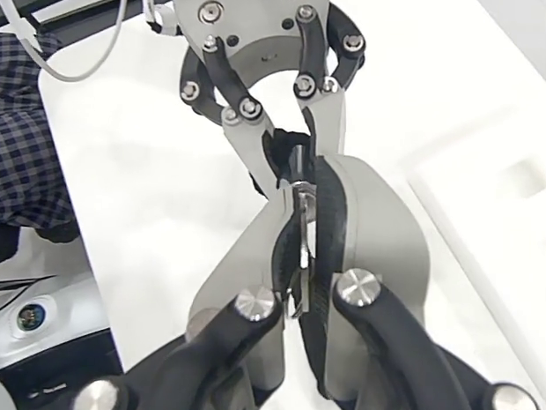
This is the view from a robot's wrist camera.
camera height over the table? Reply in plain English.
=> The camera is 18.6 inches above the table.
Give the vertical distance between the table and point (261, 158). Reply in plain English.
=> Measured up from the table, point (261, 158) is at 11.7 inches.
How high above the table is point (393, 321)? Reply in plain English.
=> Point (393, 321) is 15.3 inches above the table.
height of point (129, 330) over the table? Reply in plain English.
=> Measured up from the table, point (129, 330) is at 0.0 inches.
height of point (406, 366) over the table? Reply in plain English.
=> Measured up from the table, point (406, 366) is at 15.6 inches.
